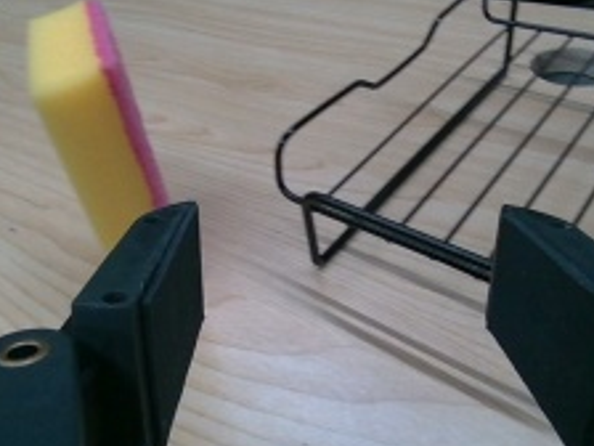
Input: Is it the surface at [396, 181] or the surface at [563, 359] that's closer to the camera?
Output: the surface at [563, 359]
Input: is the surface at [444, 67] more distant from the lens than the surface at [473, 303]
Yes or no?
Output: yes
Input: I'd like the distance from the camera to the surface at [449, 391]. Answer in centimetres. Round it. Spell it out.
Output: twenty centimetres
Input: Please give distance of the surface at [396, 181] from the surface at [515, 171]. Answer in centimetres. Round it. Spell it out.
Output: six centimetres
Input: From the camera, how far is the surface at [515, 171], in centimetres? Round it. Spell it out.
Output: twenty-nine centimetres
